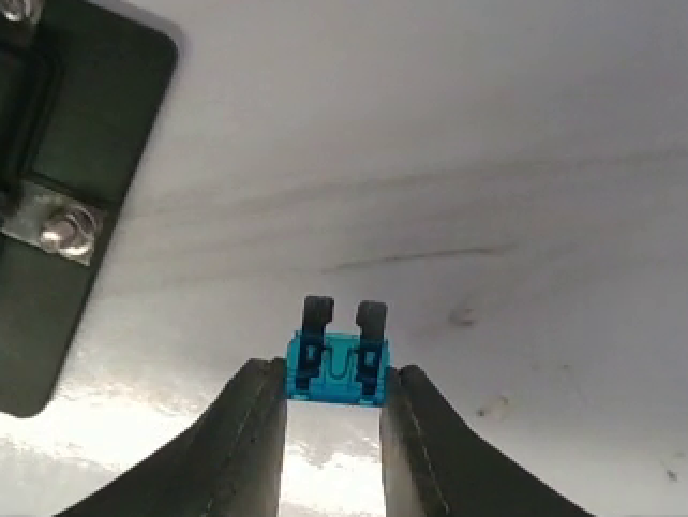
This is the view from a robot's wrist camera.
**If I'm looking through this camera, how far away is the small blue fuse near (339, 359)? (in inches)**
5.8in.

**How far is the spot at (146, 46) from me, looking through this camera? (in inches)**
6.5in.

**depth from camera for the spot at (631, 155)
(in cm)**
18.4cm.

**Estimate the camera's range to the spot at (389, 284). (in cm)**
18.4cm.

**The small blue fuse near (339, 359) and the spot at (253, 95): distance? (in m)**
0.060m.

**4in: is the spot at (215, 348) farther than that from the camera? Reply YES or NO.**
YES.

